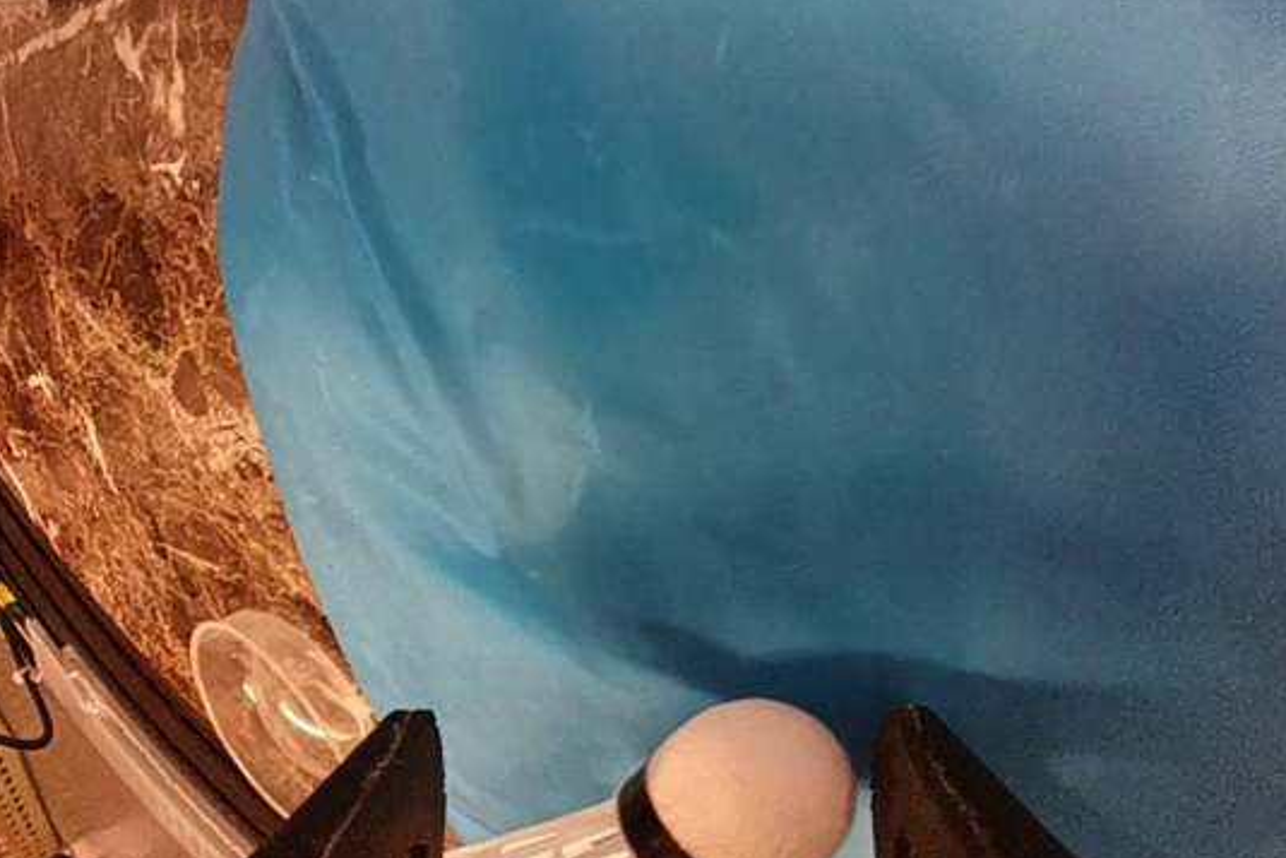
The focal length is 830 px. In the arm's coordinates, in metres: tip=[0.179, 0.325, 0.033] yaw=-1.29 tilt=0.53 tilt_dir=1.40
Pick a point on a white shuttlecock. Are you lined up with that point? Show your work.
White shuttlecock: at (734, 815)
Going straight down, the gripper lands at: (658, 754)
Gap right in the picture ≈ 0.015 m
Gap up in the picture ≈ 0.004 m
Picture right, in the arm's axes = (cos(yaw), sin(yaw)) = (cos(-1.29), sin(-1.29)) = (0.277, -0.961)
Picture up, in the arm's axes = (-sin(yaw), cos(yaw)) = (0.961, 0.277)
Move = gap right × picture right + gap up × picture up = 0.015 × (0.277, -0.961) + 0.004 × (0.961, 0.277) = (0.008, -0.013) m
Goal = tip + move = (0.179, 0.325) + (0.008, -0.013) = (0.187, 0.312) m
Length of the move = √(0.008² + (-0.013)²) = 0.015 m
Lined up (within 0.02 m)? 0.015 < 0.02, so yes
